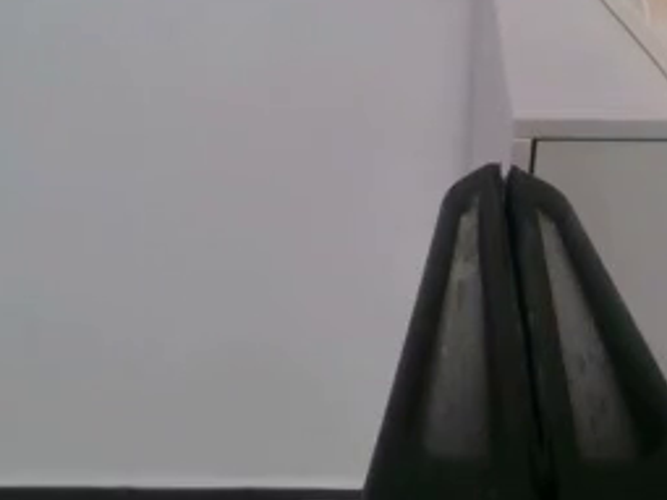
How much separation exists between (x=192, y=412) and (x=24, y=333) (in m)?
0.18

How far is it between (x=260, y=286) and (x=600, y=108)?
1.557 ft

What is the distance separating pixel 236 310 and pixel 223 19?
0.28m

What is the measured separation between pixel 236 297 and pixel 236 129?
176 millimetres

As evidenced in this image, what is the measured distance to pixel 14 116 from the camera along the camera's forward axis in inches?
26.42

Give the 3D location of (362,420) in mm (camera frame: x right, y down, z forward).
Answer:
(32, 172, 868)

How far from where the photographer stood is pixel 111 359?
0.84 metres

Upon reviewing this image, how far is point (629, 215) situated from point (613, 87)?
0.185 feet

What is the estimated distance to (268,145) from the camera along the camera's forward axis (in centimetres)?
67.3

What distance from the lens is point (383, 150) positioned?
66.6cm

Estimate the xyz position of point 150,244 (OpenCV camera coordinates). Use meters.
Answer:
(-0.153, -0.005, 0.744)

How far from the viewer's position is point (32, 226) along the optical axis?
73.9 centimetres

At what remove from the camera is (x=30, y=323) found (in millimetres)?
815

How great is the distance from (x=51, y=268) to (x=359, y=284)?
0.27m

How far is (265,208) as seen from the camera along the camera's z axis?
0.71 metres

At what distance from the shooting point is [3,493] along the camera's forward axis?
3.207ft

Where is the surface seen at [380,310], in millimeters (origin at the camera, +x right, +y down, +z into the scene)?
(45, 54, 775)

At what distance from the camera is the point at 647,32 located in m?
0.37
